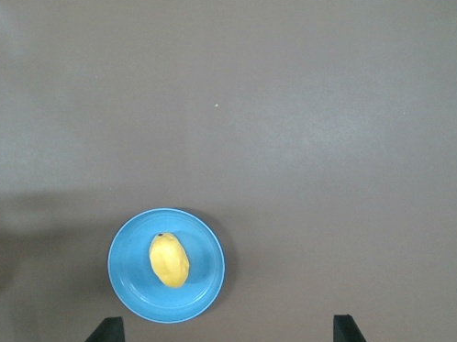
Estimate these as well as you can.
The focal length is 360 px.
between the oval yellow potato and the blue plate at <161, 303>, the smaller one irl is the oval yellow potato.
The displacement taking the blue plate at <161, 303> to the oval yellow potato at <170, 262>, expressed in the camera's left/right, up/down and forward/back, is 0.03 m right, 0.08 m up and 0.06 m back.
